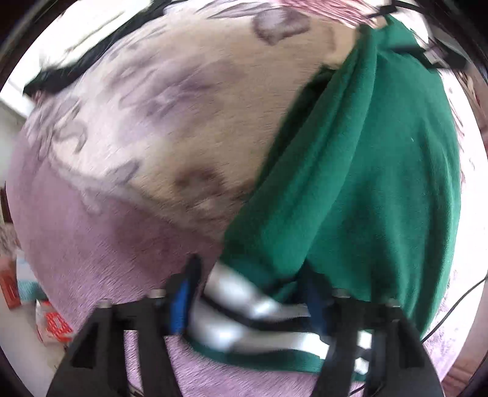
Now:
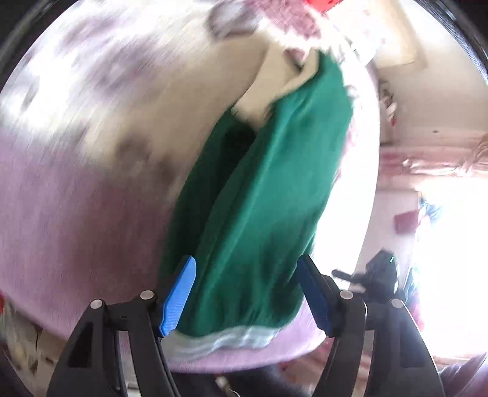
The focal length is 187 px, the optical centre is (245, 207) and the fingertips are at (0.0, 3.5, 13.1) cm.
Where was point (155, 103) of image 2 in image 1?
[217, 123]
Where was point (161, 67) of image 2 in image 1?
[216, 85]
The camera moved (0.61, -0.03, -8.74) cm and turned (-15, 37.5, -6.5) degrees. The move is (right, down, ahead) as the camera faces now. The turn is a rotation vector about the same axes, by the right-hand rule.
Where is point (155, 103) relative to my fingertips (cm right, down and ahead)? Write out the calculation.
Match in image 1: (217, 123)
Lens distortion: too large to triangulate
Depth: about 17.8 cm
Right of the camera: about -10.7 cm
Down from the camera: about -12.3 cm
Offset = (right, down, depth) - fingertips = (-10.7, -12.3, 17.8) - (0.0, 3.5, 13.1) = (-10.7, -15.8, 4.7) cm
Between the fingers? no
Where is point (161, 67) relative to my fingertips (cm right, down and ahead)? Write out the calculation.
Match in image 1: (216, 85)
Lens distortion: too large to triangulate
Depth: about 17.2 cm
Right of the camera: about -10.7 cm
Down from the camera: about -17.8 cm
Offset = (right, down, depth) - fingertips = (-10.7, -17.8, 17.2) - (0.0, 3.5, 13.1) = (-10.7, -21.3, 4.1) cm
Between the fingers? no
